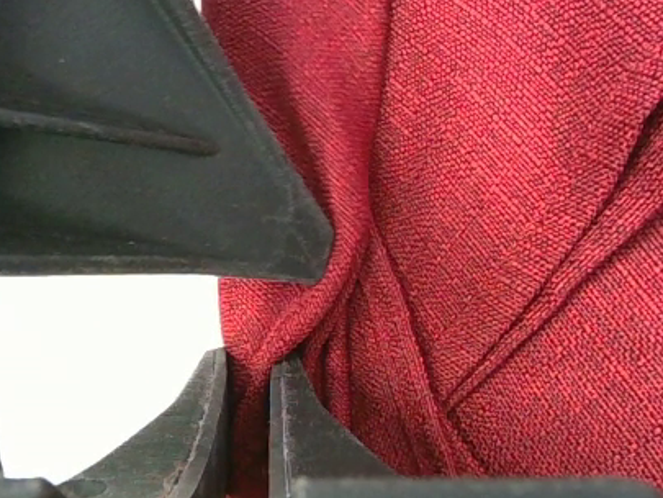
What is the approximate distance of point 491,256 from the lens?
125mm

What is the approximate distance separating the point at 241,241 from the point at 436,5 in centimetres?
6.2

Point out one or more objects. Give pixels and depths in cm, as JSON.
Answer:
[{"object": "napkin", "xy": [539, 181], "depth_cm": 12.0}]

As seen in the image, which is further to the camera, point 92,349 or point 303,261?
point 92,349

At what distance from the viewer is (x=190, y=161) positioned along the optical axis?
11.4 cm

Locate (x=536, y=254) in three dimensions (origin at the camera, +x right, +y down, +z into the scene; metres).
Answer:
(0.037, 0.001, 0.119)

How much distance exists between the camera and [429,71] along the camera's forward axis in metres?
0.135

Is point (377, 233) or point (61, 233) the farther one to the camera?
point (377, 233)

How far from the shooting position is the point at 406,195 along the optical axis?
0.450ft

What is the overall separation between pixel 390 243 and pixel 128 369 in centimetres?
11.4

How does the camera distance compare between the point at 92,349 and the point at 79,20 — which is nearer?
the point at 79,20

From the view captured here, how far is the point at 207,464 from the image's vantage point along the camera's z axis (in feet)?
0.275

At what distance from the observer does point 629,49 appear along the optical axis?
11.1cm

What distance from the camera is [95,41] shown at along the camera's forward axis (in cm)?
10.1

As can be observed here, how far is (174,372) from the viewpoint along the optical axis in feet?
0.632

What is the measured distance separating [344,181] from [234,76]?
0.114ft

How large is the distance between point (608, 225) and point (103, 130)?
0.086 m

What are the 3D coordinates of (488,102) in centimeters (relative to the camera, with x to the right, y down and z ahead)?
(3.0, -2.8, 12.7)
